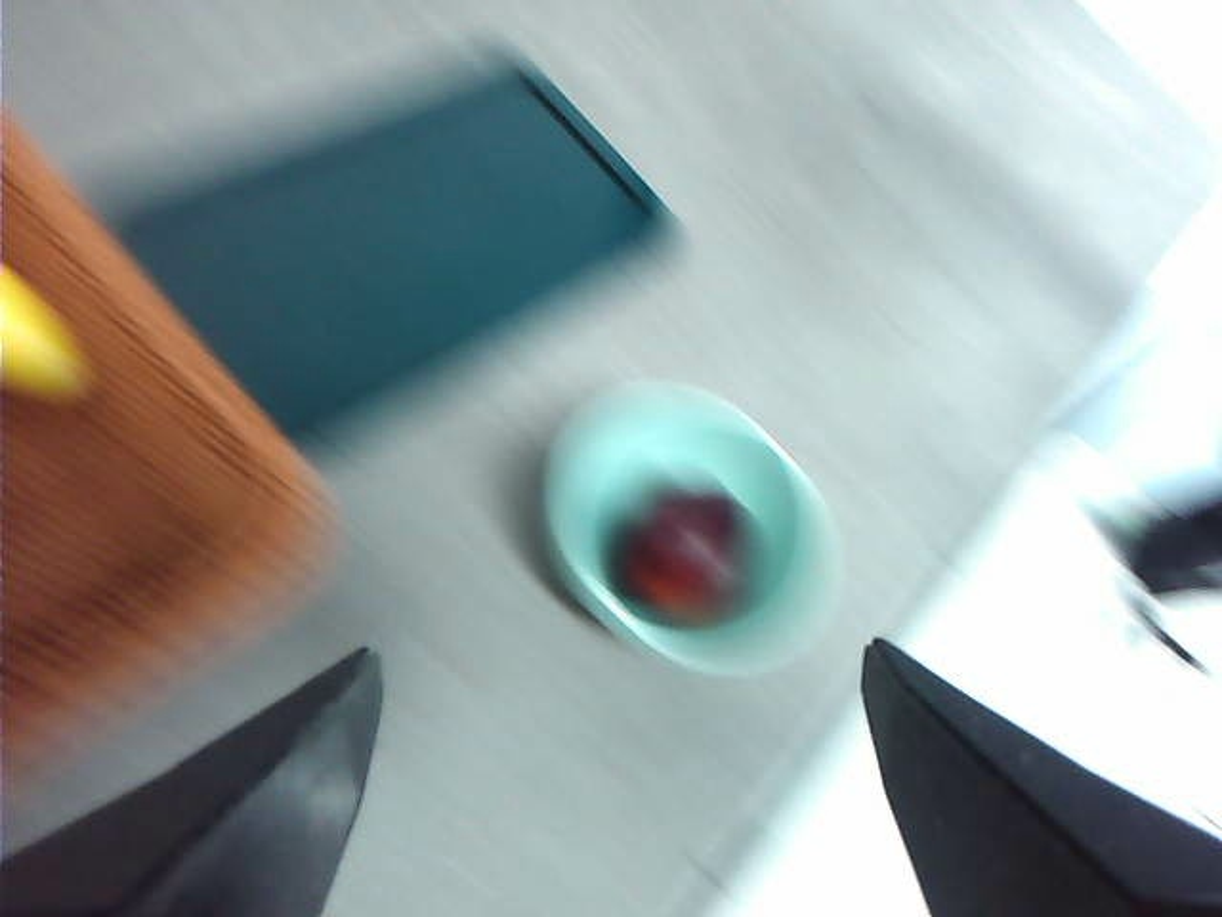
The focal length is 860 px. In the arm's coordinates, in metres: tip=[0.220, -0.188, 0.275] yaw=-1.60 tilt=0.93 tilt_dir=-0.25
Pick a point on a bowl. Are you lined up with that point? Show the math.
Bowl: pixel (783, 554)
Going straight down, the gripper lands at: (443, 865)
Offset right in the image ≈ 0.138 m
Offset up in the image ≈ 0.131 m
Image right, in the arm's axes = (cos(yaw), sin(yaw)) = (cos(-1.60), sin(-1.60)) = (-0.029, -1.000)
Image up, in the arm's axes = (-sin(yaw), cos(yaw)) = (1.000, -0.029)
Move = offset right × image right + offset up × image up = 0.138 × (-0.029, -1.000) + 0.131 × (1.000, -0.029) = (0.127, -0.142) m
Target = tip + move = (0.220, -0.188) + (0.127, -0.142) = (0.347, -0.330) m
Length of the move = √(0.127² + (-0.142)²) = 0.191 m
Lined up (within 0.02 m)? 0.191 ≥ 0.02, so no
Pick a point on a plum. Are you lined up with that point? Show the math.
Plum: pixel (682, 554)
Going straight down, the gripper lands at: (443, 865)
Offset right in the image ≈ 0.082 m
Offset up in the image ≈ 0.115 m
Image right, in the arm's axes = (cos(yaw), sin(yaw)) = (cos(-1.60), sin(-1.60)) = (-0.029, -1.000)
Image up, in the arm's axes = (-sin(yaw), cos(yaw)) = (1.000, -0.029)
Move = offset right × image right + offset up × image up = 0.082 × (-0.029, -1.000) + 0.115 × (1.000, -0.029) = (0.113, -0.085) m
Target = tip + move = (0.220, -0.188) + (0.113, -0.085) = (0.333, -0.273) m
Length of the move = √(0.113² + (-0.085)²) = 0.141 m
Lined up (within 0.02 m)? 0.141 ≥ 0.02, so no
